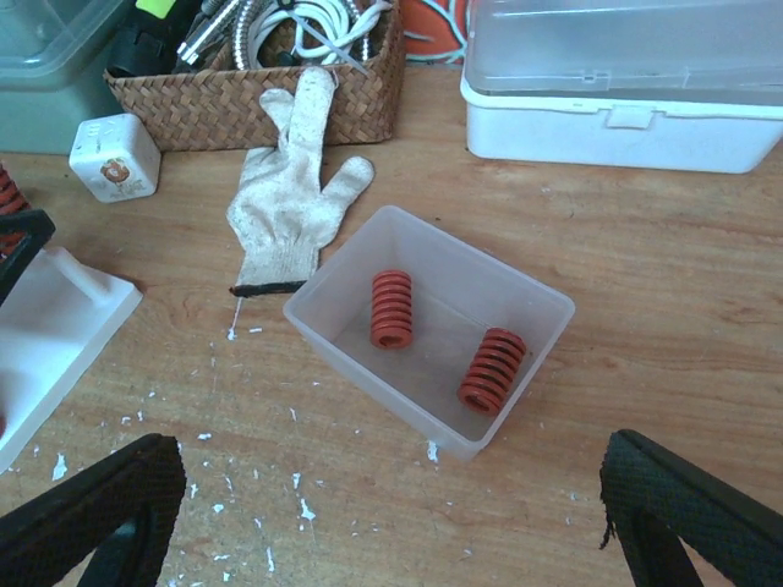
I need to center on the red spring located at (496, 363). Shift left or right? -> Right
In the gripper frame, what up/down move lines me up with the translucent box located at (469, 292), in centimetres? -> 8.0 centimetres down
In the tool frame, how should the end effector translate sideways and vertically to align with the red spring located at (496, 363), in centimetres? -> 6.5 centimetres to the right, 10.6 centimetres down
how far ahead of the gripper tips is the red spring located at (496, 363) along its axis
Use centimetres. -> Approx. 18.2 centimetres
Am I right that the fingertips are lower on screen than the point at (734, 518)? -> No
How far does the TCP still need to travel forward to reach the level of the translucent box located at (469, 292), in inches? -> Approx. 9.1 inches
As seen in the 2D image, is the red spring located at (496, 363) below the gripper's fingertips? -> No
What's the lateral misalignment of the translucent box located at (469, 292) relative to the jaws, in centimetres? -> 5.2 centimetres to the right
